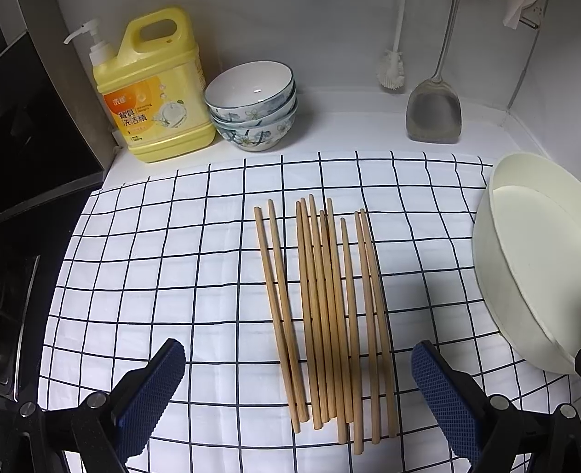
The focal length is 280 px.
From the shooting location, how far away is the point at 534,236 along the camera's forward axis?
0.846ft

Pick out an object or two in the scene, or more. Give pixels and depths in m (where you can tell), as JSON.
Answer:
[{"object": "yellow detergent bottle", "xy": [155, 88], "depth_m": 0.289}, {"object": "stove", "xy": [13, 321]}, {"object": "metal spatula", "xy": [434, 111], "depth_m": 0.338}, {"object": "round cream basin", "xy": [547, 263]}, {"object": "white checked cloth", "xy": [187, 277], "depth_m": 0.283}, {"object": "white brush", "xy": [393, 70], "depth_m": 0.355}]

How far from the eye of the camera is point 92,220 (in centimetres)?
33.1

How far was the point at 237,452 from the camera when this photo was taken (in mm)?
185

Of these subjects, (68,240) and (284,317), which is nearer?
(284,317)

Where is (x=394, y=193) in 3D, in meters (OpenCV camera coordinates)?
(0.127, -0.054, 0.326)

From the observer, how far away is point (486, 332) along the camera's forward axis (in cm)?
22.8

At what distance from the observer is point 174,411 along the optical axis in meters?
0.206

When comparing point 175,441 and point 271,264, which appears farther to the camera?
point 271,264

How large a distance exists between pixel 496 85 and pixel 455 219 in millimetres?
326

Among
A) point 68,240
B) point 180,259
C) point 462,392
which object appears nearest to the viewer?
point 462,392

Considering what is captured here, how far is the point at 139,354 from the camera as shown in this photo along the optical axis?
23.8cm

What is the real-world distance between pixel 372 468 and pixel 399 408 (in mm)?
60

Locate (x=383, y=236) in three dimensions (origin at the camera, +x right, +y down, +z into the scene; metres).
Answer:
(0.101, -0.001, 0.296)

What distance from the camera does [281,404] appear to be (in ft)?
0.689

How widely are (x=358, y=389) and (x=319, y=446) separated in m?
0.061

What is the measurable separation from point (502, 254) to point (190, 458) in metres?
0.329

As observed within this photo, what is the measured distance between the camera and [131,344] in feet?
0.802
